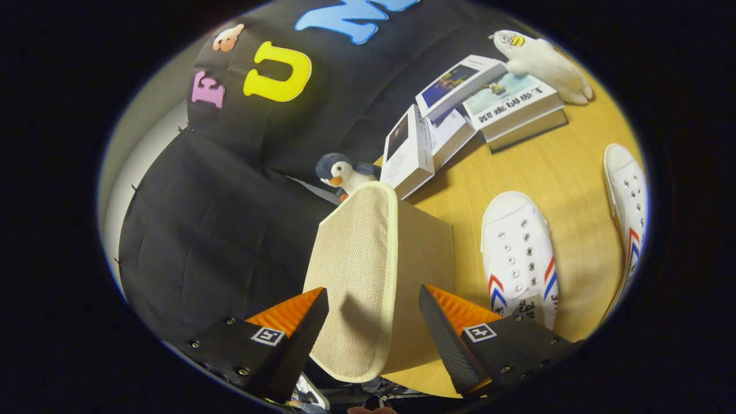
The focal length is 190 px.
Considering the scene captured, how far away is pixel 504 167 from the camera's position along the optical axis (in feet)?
0.830

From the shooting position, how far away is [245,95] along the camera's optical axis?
1.793 feet

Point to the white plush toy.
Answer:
(543,63)

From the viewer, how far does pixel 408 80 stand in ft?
1.549

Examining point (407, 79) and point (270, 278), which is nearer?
point (407, 79)

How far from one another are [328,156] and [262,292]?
0.789m

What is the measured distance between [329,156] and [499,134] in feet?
1.356

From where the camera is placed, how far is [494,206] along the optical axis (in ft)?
0.729

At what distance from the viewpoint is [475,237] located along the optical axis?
0.261 m

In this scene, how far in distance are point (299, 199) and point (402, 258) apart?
1019 millimetres

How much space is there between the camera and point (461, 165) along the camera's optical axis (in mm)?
349

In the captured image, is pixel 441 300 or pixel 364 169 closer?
pixel 441 300

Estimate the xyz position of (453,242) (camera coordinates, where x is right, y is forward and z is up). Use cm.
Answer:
(13.3, 29.4, -5.3)

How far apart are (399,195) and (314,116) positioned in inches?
23.57

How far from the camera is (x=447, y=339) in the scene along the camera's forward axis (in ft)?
0.235

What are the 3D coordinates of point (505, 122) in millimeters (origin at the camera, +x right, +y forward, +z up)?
(194, 197, 157)

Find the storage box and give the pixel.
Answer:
(422, 253)

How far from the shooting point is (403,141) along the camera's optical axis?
1.362 feet

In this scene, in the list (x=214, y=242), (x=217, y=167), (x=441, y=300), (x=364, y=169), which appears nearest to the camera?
(x=441, y=300)

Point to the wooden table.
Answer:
(569,172)

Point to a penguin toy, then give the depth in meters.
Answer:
(342, 171), 0.488 meters

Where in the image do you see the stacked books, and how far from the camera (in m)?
[471,106], 0.254 m
